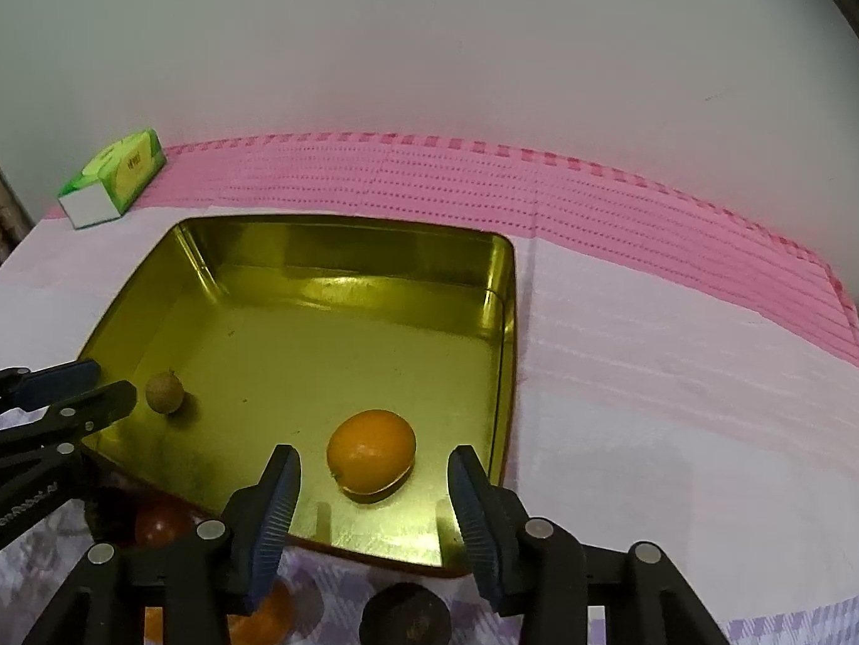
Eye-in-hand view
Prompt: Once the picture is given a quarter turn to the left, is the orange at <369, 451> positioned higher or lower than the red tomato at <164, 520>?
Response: Higher.

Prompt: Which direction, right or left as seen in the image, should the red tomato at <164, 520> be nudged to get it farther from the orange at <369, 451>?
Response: Left.

